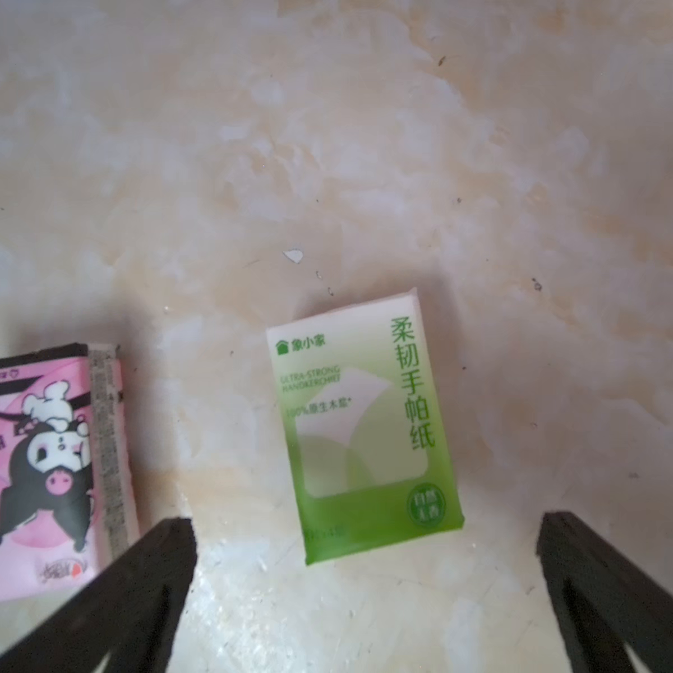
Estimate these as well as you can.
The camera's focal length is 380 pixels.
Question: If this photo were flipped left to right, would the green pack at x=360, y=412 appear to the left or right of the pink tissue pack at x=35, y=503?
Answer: left

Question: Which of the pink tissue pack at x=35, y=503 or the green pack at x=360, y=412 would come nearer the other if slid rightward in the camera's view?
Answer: the pink tissue pack

